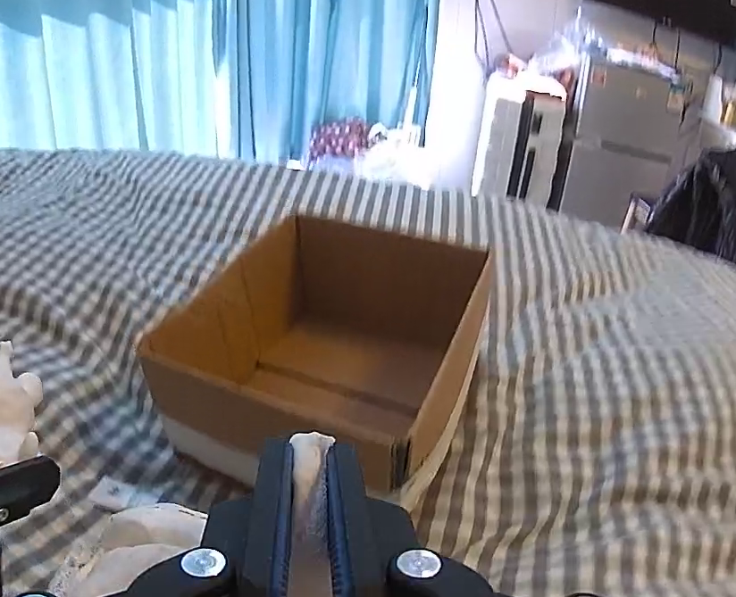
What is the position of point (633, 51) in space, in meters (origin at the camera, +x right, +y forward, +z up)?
(1.054, 1.812, 0.954)

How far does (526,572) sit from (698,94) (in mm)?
2322

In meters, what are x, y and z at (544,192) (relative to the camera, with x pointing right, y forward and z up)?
(0.643, 1.905, 0.383)

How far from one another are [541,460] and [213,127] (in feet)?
7.47

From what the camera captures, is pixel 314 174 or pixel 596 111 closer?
pixel 314 174

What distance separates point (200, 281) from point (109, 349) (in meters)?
0.13

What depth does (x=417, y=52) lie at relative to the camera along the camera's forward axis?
7.244 ft

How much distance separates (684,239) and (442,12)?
53.46 inches

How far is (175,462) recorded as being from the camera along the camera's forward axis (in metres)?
0.39

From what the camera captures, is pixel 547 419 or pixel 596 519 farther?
pixel 547 419

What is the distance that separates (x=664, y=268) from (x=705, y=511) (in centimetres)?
40.7

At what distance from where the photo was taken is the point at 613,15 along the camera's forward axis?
182.5 centimetres

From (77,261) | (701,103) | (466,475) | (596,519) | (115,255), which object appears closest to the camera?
(596,519)

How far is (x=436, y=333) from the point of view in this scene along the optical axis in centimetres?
48.8

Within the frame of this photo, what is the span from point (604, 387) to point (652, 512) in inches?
5.23

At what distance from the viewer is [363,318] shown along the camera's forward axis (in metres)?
0.51

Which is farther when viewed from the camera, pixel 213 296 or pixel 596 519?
pixel 213 296

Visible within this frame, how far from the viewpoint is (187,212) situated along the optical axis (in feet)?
2.17

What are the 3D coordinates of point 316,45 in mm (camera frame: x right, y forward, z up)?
(-204, 2245, 1115)

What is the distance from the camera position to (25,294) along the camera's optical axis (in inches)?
17.68

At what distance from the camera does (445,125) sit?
227.1 centimetres

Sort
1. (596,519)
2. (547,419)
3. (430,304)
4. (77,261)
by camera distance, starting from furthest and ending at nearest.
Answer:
(77,261)
(430,304)
(547,419)
(596,519)

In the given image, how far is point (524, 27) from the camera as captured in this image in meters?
1.97
